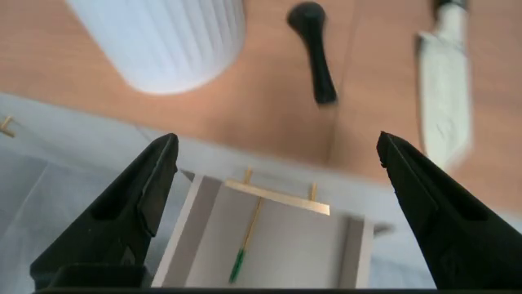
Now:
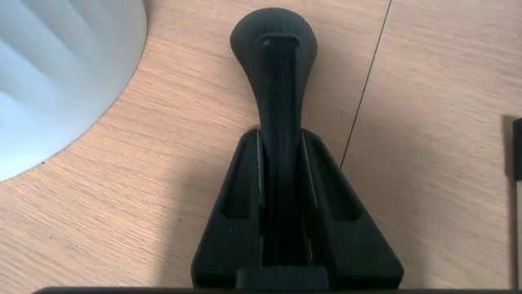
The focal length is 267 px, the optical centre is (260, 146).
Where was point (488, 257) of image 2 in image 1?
[417, 96]
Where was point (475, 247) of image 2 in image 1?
[411, 93]
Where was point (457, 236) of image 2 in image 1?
[403, 90]
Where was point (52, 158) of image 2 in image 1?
[215, 81]
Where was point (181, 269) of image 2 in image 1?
[286, 114]
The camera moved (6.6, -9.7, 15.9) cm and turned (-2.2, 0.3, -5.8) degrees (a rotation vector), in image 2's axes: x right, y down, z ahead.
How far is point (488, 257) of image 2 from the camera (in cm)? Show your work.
Match in image 1: (417, 96)
Lens distortion: small
Without the rotation = (417, 96) rotated by (2.2, -0.3, 5.8) degrees = (421, 102)
Parallax in y = 102 - 257 = -155 px
Pixels from centre = 102 - 146 = -44 px
Depth = (focal length * move down - pixels from centre * move ahead) / parallax = (267 * (-9.7) - (-44) * 15.9) / (-155) = (-2589.9 - (-699.6)) / (-155) = -1890.3 / (-155) = 12.2 cm
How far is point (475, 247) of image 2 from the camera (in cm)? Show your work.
Match in image 1: (411, 93)
Lens distortion: small
Without the rotation = (411, 93) rotated by (2.2, -0.3, 5.8) degrees = (415, 98)
Parallax in y = 98 - 247 = -149 px
Pixels from centre = 98 - 146 = -48 px
Depth = (focal length * move down - pixels from centre * move ahead) / parallax = (267 * (-9.7) - (-48) * 15.9) / (-149) = (-2589.9 - (-763.2)) / (-149) = -1826.7 / (-149) = 12.3 cm
